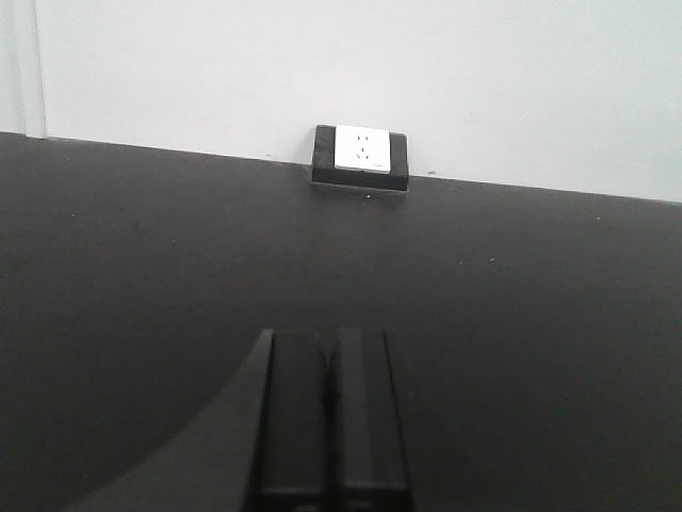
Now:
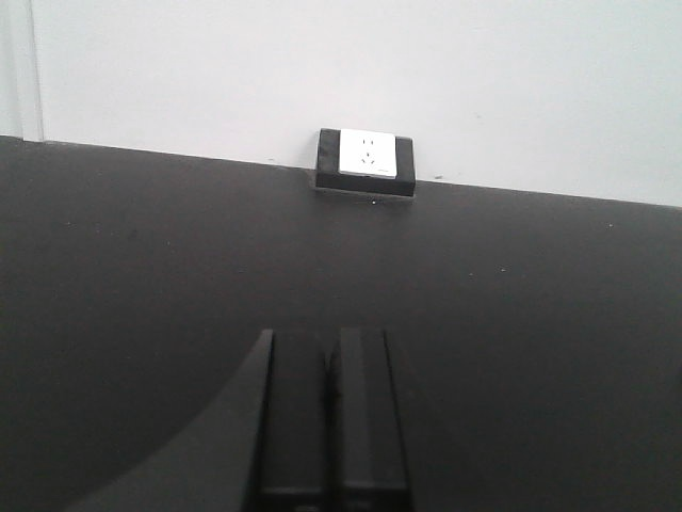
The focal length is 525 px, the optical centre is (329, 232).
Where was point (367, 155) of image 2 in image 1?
[361, 150]
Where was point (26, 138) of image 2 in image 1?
[29, 134]
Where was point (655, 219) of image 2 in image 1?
[642, 212]
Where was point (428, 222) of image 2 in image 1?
[421, 215]
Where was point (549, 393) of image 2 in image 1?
[532, 372]
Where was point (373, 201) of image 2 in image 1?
[368, 195]
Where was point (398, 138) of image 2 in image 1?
[391, 134]
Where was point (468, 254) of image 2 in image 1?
[459, 245]
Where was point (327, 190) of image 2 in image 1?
[323, 184]
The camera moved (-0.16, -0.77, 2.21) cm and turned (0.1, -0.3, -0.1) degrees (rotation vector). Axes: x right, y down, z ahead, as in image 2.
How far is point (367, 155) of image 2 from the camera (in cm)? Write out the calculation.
In image 1: (361, 150)
Lens distortion: small
With the camera's turn undone = (361, 150) rotated by (-0.1, 0.3, 0.1) degrees = (364, 151)
Shift in y = 151 − 155 = -4 px, too small to triangulate
Depth ≈ 77.7 cm
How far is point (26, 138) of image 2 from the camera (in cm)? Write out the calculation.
In image 1: (29, 134)
Lens distortion: small
With the camera's turn undone = (29, 134) rotated by (-0.1, 0.3, 0.1) degrees = (33, 135)
Shift in x = 33 − 26 = 7 px, too small to triangulate
Depth ≈ 80.0 cm
